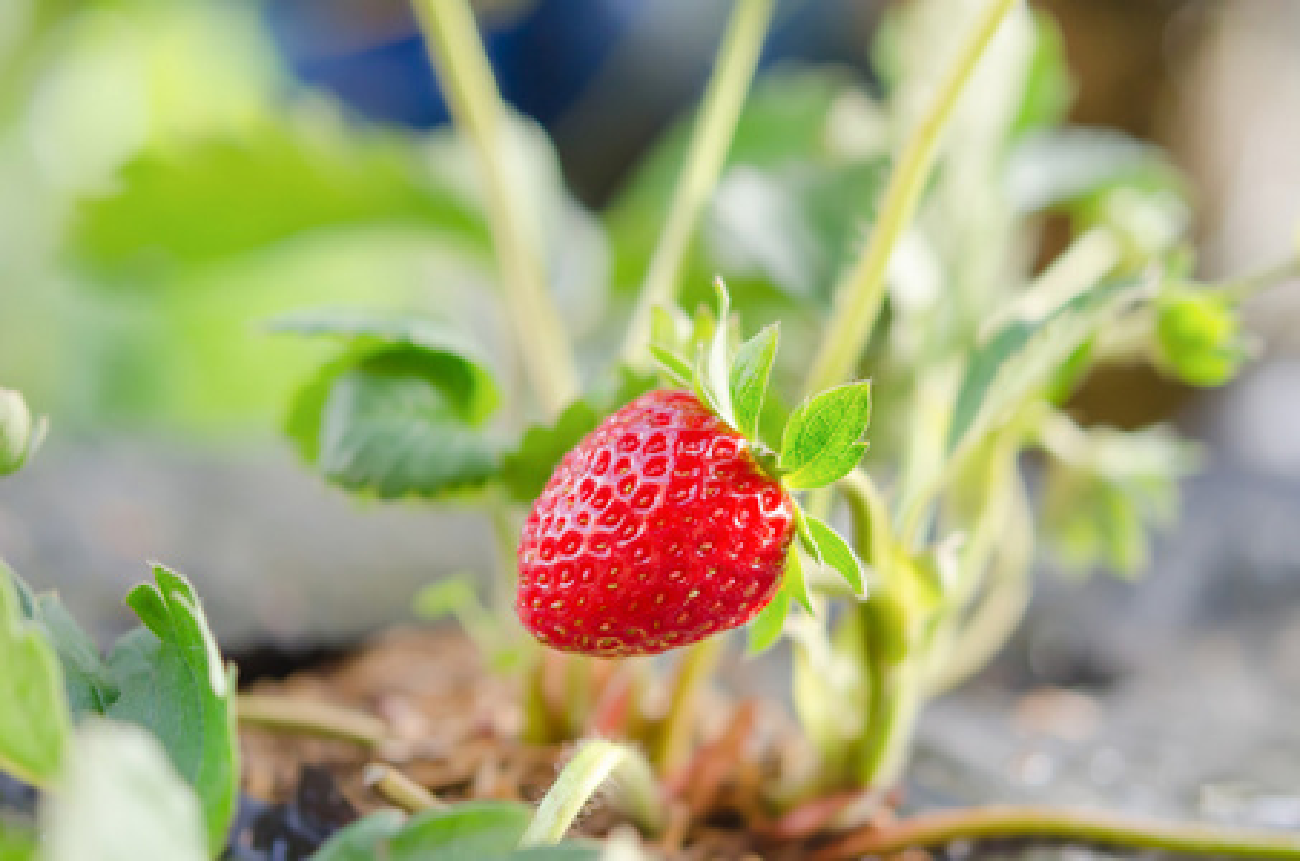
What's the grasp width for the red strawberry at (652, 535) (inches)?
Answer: Around 1.3 in
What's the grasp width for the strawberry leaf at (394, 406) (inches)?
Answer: Around 1.4 in
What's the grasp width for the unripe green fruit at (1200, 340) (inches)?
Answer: Around 0.5 in
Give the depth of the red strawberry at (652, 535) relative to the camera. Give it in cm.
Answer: Around 22.2 cm
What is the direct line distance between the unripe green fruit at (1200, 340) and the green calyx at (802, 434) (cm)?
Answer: Around 8.0 cm
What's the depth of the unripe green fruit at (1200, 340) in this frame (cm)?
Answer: Around 27.2 cm
